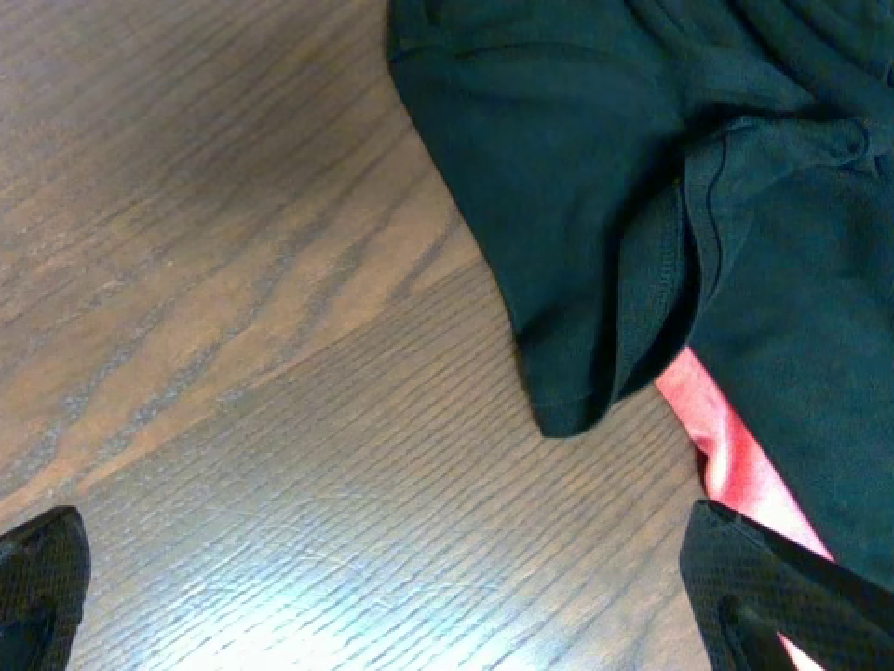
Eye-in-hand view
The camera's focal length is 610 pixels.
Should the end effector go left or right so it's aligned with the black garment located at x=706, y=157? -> From what I can see, right.
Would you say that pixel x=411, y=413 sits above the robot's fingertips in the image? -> Yes.
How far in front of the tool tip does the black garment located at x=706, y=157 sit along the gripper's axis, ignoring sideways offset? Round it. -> Around 17cm forward.
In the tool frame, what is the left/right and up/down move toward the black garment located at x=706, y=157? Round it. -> It's 13cm right and 4cm up.
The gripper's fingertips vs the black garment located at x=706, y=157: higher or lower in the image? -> In the image, the gripper's fingertips appear lower than the black garment located at x=706, y=157.
